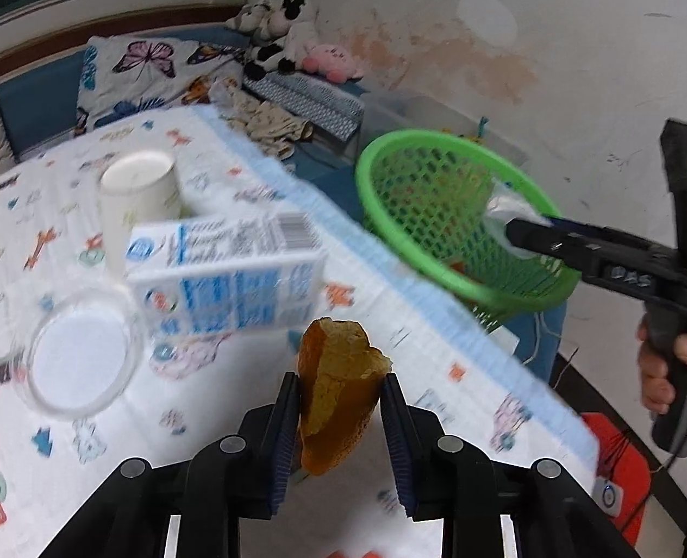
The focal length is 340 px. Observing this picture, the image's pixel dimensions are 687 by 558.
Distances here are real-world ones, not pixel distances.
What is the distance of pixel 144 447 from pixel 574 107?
3.477ft

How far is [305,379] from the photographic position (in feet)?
0.383

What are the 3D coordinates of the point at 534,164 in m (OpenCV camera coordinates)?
(0.553, -0.339, 0.821)

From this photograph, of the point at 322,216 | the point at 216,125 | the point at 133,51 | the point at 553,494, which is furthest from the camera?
the point at 133,51

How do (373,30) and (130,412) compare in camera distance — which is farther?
(373,30)

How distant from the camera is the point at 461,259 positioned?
45.9 cm

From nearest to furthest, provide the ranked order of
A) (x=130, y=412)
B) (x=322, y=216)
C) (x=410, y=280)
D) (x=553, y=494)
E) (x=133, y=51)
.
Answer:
(x=553, y=494) < (x=130, y=412) < (x=410, y=280) < (x=322, y=216) < (x=133, y=51)

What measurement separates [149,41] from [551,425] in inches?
50.61

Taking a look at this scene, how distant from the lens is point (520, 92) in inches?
29.29

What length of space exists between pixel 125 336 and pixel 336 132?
3.009 feet

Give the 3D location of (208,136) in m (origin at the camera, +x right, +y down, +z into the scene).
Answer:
(-0.168, -0.181, 0.369)

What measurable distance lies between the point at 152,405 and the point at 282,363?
0.274 feet

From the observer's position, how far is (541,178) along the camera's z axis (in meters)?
0.825

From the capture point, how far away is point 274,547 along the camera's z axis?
0.124m

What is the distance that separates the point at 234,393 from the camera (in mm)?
177

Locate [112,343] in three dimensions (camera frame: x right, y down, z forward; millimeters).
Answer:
(-147, 39, 174)

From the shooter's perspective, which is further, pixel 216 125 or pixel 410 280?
pixel 216 125

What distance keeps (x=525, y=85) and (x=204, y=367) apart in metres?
1.006

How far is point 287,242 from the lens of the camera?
0.175 meters

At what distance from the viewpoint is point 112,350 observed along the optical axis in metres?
0.171

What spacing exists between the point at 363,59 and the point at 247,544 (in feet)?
4.250

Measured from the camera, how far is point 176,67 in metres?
0.826
